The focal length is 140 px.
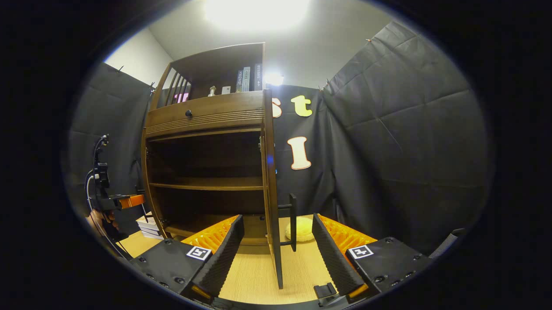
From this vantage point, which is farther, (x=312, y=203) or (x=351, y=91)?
(x=312, y=203)

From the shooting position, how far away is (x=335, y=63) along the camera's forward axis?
116.7 centimetres

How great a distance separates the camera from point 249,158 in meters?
0.864

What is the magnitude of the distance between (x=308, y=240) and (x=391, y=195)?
1.608 ft

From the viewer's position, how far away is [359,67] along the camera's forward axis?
635mm

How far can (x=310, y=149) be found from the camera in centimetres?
127.2

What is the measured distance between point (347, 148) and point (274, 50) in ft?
4.622

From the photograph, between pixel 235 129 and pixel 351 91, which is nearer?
pixel 235 129

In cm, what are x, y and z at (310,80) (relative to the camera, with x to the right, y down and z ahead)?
(39.5, -99.0, 139.9)

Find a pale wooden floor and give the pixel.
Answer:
[254,277]

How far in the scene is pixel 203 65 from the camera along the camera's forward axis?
24.13 inches

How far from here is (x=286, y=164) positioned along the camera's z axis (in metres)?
1.238

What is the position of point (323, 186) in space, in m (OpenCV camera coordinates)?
(0.441, 0.325, 1.217)

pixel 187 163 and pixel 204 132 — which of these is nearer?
pixel 204 132

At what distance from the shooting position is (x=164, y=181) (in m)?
0.496

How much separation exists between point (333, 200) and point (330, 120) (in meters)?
0.818

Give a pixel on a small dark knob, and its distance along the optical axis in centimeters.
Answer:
[188,113], 42.9 centimeters

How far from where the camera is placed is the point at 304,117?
1316mm

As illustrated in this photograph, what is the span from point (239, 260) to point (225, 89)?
1.009m
